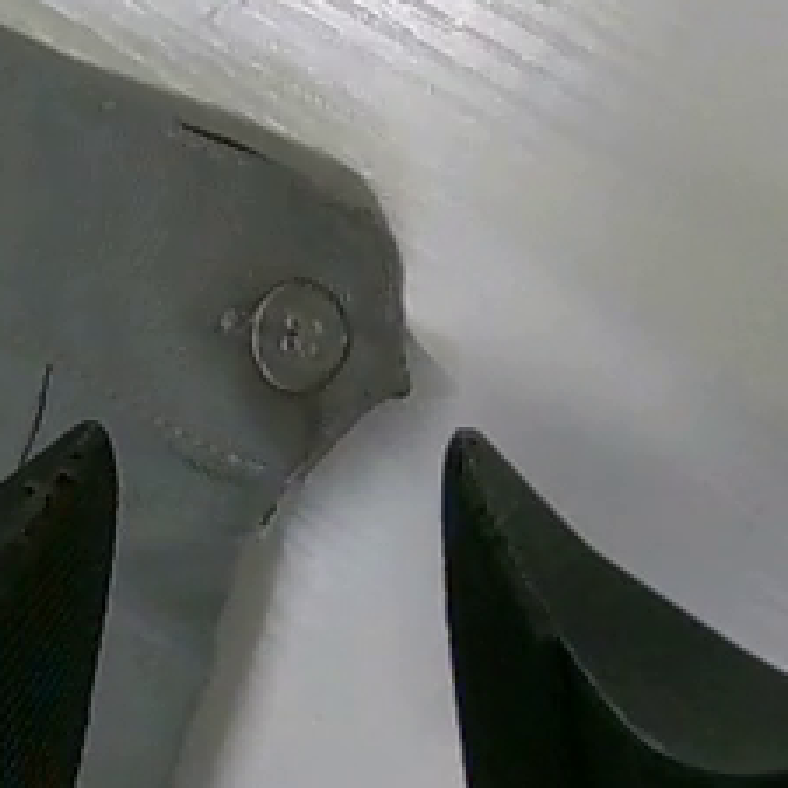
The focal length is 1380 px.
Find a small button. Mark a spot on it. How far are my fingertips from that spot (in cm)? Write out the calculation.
Where the fingertips would meet: at (274, 457), depth ≈ 14.9 cm
Small button: at (302, 341), depth ≈ 19.0 cm
Ahead = object depth - fingertip depth = 19.0 - 14.9 = 4.1 cm
Right of the fingertips ≈ 0.2 cm
Down from the fingertips ≈ -1.1 cm
Total distance = √(ahead² + right² + down²) = √(4.1² + 0.2² + (-1.1)²) = 4.2 cm
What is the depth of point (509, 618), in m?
0.092
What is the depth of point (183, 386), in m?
0.193
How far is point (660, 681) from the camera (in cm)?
8.0
